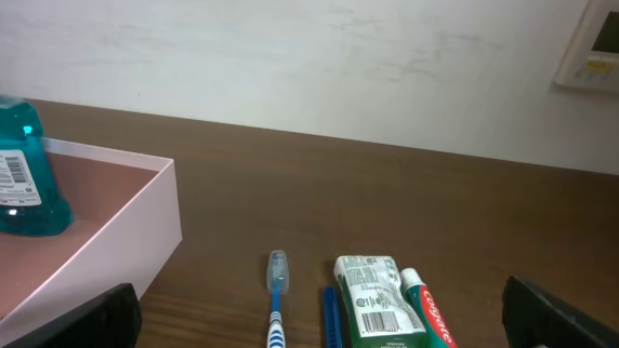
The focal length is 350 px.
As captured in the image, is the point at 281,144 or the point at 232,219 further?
the point at 281,144

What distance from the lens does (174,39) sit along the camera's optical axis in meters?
0.565

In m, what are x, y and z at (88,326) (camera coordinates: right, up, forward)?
(-0.047, -0.032, 0.073)

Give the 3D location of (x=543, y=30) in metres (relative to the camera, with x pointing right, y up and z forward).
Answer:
(0.343, 0.210, 0.510)

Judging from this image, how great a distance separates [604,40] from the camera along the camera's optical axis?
0.500 meters

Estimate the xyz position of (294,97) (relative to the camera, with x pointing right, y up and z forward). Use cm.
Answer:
(-2.5, 12.9, 59.6)

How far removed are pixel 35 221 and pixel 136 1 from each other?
0.383 m

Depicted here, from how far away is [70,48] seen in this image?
0.587m

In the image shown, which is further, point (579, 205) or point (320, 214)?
point (579, 205)

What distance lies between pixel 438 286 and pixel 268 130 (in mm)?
395

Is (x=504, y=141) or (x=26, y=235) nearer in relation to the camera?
(x=26, y=235)

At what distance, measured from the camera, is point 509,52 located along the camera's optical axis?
1.737 ft

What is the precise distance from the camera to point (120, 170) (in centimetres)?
31.9

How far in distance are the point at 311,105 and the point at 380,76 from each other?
123 millimetres

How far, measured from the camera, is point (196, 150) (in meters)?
0.529

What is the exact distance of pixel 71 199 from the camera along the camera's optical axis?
34.5 cm

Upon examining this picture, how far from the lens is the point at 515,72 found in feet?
1.781

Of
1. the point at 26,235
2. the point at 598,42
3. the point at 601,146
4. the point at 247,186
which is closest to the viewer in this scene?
the point at 26,235

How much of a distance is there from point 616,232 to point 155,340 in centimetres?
55.1

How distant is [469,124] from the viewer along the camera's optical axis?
591 mm

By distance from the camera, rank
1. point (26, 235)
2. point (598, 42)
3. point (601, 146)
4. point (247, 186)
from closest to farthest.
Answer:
point (26, 235) → point (247, 186) → point (598, 42) → point (601, 146)

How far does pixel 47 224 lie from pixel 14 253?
0.113ft

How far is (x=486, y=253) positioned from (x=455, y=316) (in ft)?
0.372
